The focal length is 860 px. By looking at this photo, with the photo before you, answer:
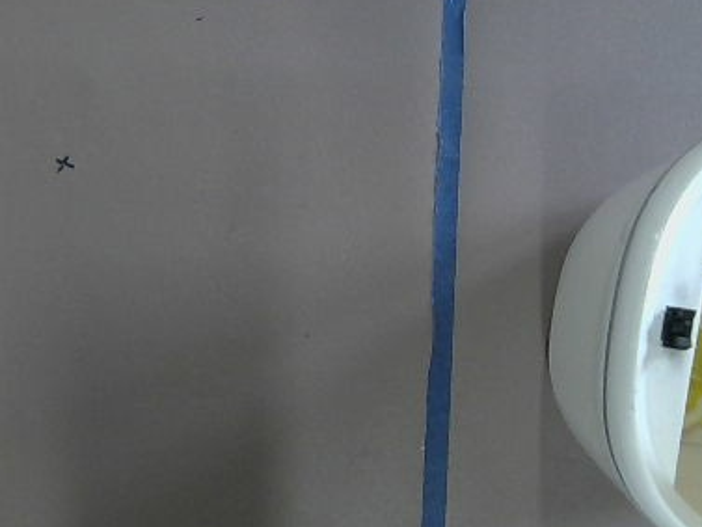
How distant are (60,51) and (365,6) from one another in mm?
134

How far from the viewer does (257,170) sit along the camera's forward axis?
37.8 centimetres

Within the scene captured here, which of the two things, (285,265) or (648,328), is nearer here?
(648,328)

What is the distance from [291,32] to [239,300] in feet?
0.39

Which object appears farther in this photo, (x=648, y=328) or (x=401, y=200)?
(x=401, y=200)

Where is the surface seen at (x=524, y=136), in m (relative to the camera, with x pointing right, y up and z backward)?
(0.075, 0.055, -0.374)

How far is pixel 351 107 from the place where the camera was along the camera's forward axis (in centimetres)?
37.7

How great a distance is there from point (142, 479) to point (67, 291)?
0.09 metres

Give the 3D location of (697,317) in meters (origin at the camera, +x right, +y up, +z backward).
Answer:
(0.098, -0.015, -0.241)

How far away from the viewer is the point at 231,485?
376mm

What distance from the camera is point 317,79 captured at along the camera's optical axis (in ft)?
1.24

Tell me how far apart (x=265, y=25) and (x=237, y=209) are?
81mm

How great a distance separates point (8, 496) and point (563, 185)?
279mm

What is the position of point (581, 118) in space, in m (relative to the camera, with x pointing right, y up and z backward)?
(0.100, 0.063, -0.373)

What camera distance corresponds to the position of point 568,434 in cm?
37.0

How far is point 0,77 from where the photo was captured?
0.38 metres

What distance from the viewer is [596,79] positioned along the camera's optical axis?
0.37 metres

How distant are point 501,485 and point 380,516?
0.06 metres

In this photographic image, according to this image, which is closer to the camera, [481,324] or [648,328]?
[648,328]

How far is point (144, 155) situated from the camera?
38.1cm

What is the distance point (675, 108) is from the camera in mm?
371
